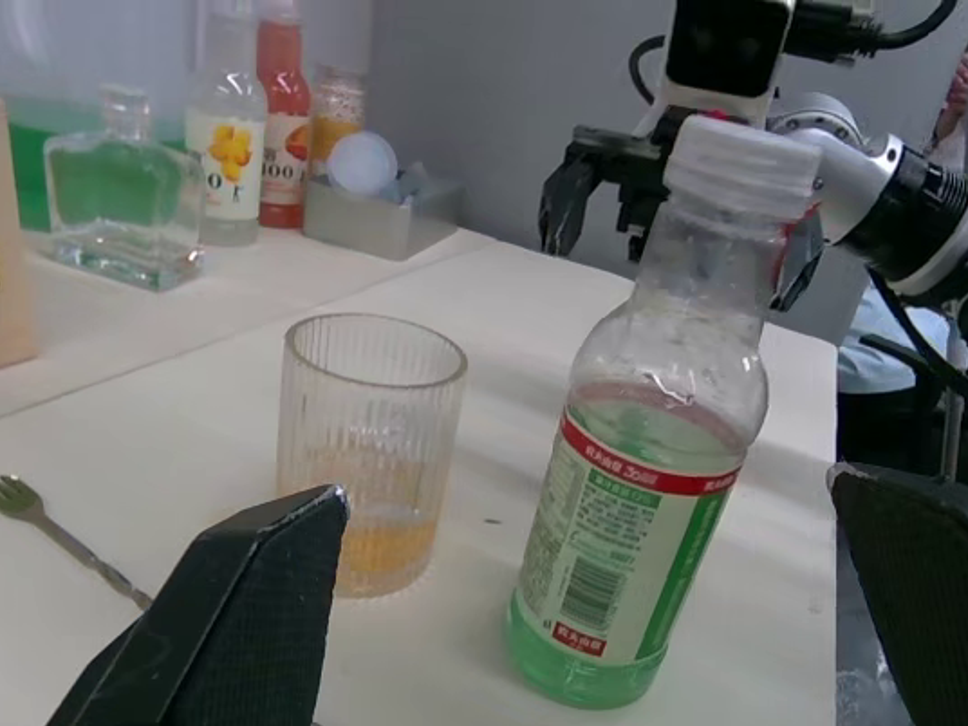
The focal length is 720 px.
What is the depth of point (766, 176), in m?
0.19
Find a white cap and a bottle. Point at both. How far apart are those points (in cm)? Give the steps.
White cap: pixel (737, 167), depth ~ 18.7 cm
Bottle: pixel (665, 405), depth ~ 20.6 cm
Difference in the image plane ~ 6.4 cm
Depth difference = 20.6 - 18.7 = 1.9 cm
Total distance = sqrt(difference in the image plane**2 + depth difference**2) = sqrt(6.4**2 + 1.9**2) = 6.7 cm
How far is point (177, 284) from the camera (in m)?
0.51
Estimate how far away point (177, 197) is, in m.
0.49
